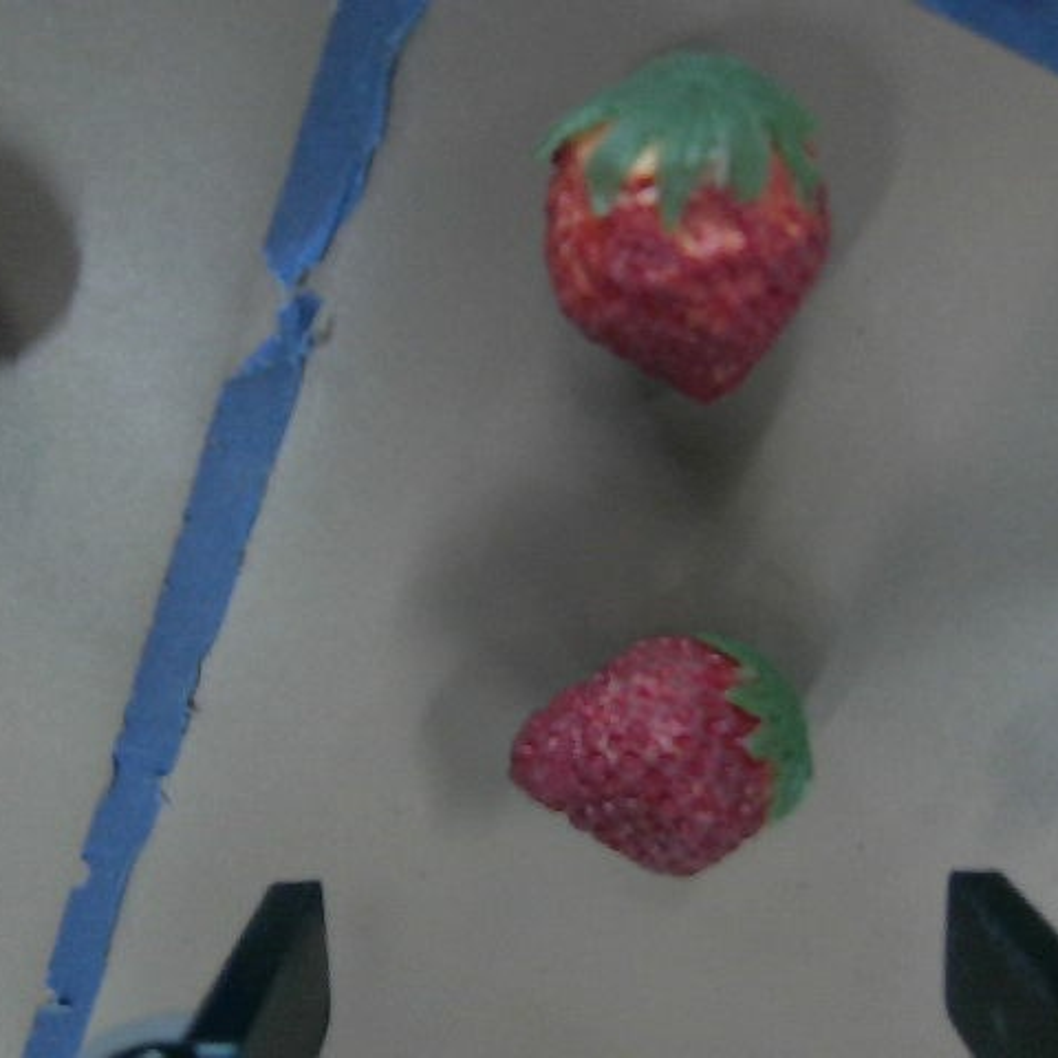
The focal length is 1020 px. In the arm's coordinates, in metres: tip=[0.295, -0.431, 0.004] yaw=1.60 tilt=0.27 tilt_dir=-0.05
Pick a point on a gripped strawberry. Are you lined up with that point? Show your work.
Gripped strawberry: at (668, 754)
Spot straight below the gripper: (627, 863)
Gap right in the picture ~ 0.004 m
Gap up in the picture ~ 0.040 m
Picture right, in the arm's axes = (cos(yaw), sin(yaw)) = (cos(1.60), sin(1.60)) = (-0.029, 1.000)
Picture up, in the arm's axes = (-sin(yaw), cos(yaw)) = (-1.000, -0.029)
Move = gap right * picture right + gap up * picture up = 0.004 * (-0.029, 1.000) + 0.040 * (-1.000, -0.029) = (-0.040, 0.003) m
Goal = tip + move = (0.295, -0.431) + (-0.040, 0.003) = (0.255, -0.428) m
Length of the move = sqrt((-0.040)**2 + 0.003**2) = 0.040 m
Lined up (within 0.02 m)? 0.040 >= 0.02, so no
